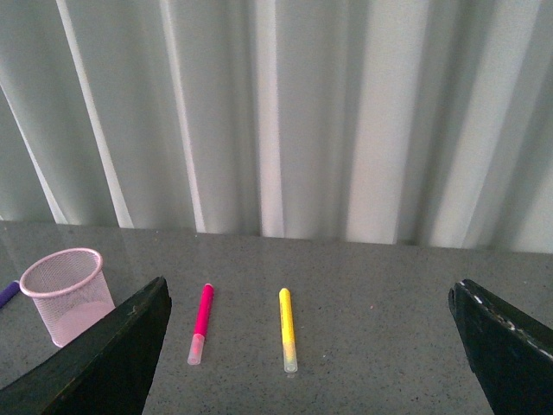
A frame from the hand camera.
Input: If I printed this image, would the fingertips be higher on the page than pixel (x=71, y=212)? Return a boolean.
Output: False.
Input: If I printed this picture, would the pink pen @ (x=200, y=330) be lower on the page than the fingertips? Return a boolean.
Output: True.
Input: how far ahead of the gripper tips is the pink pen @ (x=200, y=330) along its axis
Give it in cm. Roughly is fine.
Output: Along the tool axis, the pink pen @ (x=200, y=330) sits beyond the tool tip by 23 cm.
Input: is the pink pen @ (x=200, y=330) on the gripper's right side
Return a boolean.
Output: false
